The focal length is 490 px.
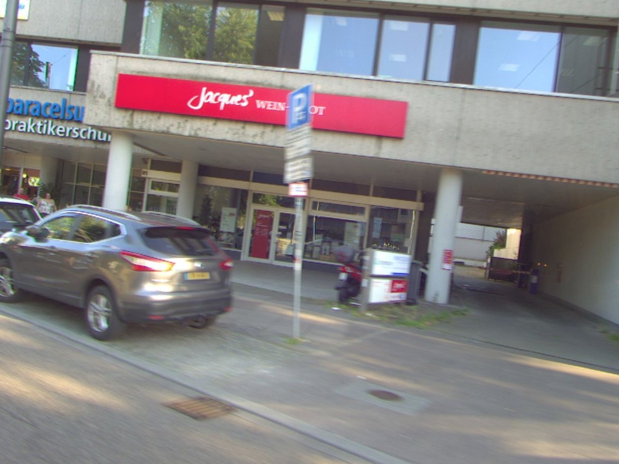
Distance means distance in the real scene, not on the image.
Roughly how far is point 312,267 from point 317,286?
5.38 m

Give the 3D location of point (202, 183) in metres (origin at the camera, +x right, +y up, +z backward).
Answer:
(-4.20, 1.84, -19.83)

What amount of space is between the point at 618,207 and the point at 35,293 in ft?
46.0

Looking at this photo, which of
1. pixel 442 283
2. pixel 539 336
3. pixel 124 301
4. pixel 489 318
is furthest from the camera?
pixel 442 283

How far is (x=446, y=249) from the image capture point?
1290 cm

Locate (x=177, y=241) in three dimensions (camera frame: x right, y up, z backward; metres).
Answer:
(-1.85, -0.14, -7.06)

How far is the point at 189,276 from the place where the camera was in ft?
20.9

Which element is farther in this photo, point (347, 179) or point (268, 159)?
point (347, 179)

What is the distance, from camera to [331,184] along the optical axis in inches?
752

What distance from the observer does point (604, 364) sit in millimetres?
7755

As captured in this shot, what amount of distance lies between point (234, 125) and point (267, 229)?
6606 millimetres

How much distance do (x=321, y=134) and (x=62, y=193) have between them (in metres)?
18.9

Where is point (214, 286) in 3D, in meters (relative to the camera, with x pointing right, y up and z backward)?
(-1.27, -0.71, -6.72)

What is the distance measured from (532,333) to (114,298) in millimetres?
8346

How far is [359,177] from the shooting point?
1708 cm

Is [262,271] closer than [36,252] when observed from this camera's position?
No

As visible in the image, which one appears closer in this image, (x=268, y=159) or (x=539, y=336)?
(x=539, y=336)

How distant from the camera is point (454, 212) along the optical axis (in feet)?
42.5

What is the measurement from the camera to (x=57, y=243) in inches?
275

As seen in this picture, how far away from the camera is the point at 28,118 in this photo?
1980cm

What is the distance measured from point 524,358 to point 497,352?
18.1 inches

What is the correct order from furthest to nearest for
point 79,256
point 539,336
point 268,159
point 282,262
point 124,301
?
1. point 282,262
2. point 268,159
3. point 539,336
4. point 79,256
5. point 124,301

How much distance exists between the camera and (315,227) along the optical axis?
139 ft
